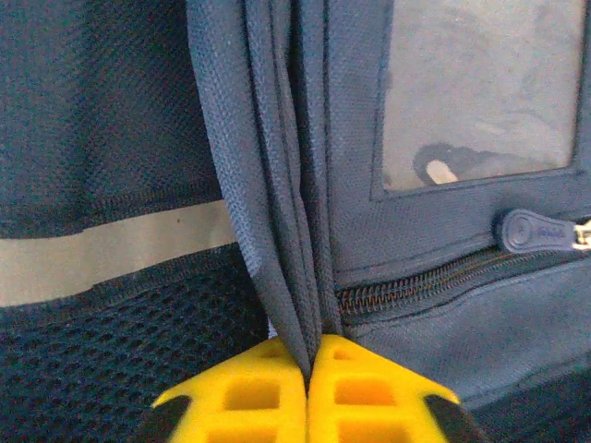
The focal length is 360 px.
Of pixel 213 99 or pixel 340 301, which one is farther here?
pixel 340 301

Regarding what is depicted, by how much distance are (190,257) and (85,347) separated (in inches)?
1.37

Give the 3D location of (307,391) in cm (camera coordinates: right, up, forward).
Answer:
(0.3, -3.2, 6.8)

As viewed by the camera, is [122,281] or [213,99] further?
[122,281]

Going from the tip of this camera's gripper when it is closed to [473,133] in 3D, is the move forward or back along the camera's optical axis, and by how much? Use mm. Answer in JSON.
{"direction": "forward", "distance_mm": 29}

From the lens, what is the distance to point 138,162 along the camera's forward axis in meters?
0.09

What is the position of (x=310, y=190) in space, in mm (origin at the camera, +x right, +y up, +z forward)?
(4, 8, 89)

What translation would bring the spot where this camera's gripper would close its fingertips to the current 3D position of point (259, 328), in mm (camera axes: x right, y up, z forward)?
(-12, 1, 20)

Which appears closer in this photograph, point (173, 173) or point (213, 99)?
point (213, 99)

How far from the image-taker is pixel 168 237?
0.10m

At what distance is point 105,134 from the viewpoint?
0.294 ft

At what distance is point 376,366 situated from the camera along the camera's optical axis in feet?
0.24

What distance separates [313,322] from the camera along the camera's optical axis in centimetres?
8.4

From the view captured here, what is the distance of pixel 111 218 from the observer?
9.3 centimetres

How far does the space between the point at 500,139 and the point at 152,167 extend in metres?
0.12

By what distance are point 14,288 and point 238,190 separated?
5.9cm

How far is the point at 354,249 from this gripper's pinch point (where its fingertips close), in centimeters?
3.3

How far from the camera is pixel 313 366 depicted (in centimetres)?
7.4

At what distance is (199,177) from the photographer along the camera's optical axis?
0.329ft

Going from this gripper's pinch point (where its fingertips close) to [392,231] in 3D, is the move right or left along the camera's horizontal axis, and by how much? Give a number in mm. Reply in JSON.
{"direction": "right", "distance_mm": 28}

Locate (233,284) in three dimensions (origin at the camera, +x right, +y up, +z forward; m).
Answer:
(-0.018, -0.019, 0.109)

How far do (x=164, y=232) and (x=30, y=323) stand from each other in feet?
0.12

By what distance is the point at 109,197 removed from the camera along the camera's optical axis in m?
0.09

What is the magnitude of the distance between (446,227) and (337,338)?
5.8 centimetres

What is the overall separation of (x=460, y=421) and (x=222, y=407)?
0.04m
